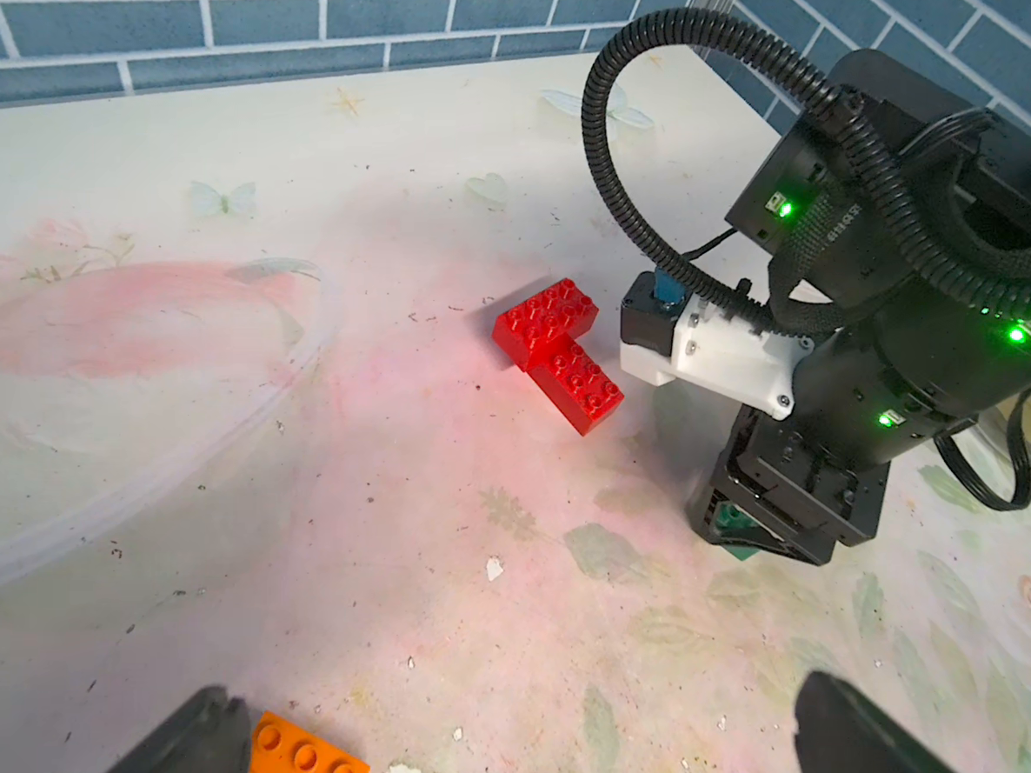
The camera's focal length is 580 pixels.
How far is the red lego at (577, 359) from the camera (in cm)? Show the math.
True span ≈ 8.2 cm
Edges: (526, 302), (618, 405)
Span in pixels = √((618 - 526)² + (405 - 302)²) = 138 px
Distance = focal length × true span / span in pixels = 580 × 8.2 / 138 = 34.5 cm
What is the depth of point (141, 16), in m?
0.41
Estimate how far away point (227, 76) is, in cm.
46.9
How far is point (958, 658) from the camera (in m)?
0.35
